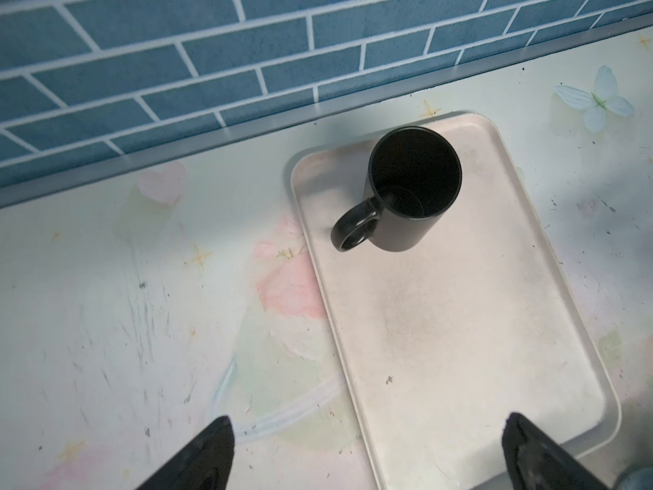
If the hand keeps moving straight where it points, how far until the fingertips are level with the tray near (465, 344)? Approximately 174 millimetres.
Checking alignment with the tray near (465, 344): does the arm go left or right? Hmm, right.
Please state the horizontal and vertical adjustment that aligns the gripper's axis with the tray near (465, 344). It's 112 millimetres to the right and 120 millimetres down in the gripper's frame.
